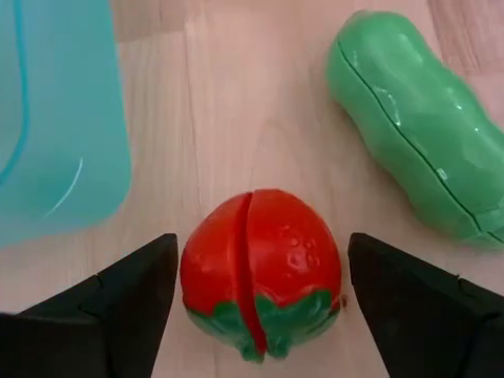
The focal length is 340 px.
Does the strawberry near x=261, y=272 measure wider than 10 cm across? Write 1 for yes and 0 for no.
0
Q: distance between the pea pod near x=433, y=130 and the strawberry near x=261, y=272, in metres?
0.057 m
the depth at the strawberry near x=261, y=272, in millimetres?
83 mm
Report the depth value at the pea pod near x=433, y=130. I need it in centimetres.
8.7 cm
